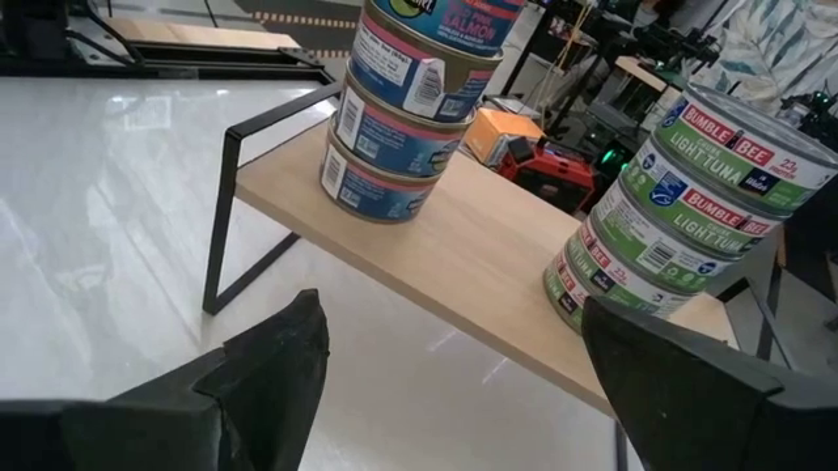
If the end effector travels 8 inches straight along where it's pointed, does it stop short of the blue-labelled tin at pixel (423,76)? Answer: No
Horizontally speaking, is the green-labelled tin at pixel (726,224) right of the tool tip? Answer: Yes
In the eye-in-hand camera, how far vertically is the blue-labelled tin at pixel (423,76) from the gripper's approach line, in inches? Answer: 2.2 inches up
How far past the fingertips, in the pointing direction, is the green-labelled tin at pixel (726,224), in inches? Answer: 4.6 inches
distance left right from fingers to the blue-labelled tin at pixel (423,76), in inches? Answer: 0.4 inches to the left
